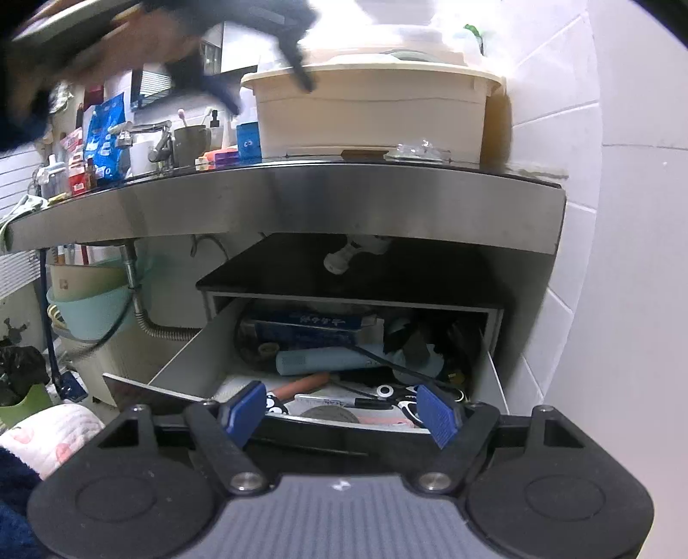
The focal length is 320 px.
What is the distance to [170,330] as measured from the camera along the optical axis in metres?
0.780

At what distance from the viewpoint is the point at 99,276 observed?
671 mm

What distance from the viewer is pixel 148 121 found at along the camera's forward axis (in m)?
0.758

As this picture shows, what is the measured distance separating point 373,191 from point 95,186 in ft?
3.055

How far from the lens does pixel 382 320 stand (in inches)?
19.51

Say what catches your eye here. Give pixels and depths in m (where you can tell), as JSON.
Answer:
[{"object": "wall", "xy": [624, 258]}, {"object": "light blue tube", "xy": [318, 361], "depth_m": 0.475}, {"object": "drawer", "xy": [275, 344], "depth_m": 0.532}, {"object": "blue box", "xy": [310, 329], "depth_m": 0.512}, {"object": "bench", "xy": [301, 202], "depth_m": 0.306}]

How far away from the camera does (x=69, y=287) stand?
0.629 m

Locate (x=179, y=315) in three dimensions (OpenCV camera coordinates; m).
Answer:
(-0.573, 0.009, 1.041)

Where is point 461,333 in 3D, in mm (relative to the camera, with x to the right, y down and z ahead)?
(159, 26, 405)

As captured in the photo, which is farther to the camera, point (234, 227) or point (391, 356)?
point (391, 356)

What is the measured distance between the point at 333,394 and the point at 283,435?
0.201m

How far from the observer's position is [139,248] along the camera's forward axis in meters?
0.705

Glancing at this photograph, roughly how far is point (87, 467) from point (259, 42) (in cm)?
101.9

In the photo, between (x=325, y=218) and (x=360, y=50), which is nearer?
(x=325, y=218)

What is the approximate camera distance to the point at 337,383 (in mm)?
468

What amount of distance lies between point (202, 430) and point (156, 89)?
1.114 m

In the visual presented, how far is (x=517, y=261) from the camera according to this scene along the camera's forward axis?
393mm

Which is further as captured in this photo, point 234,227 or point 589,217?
point 234,227
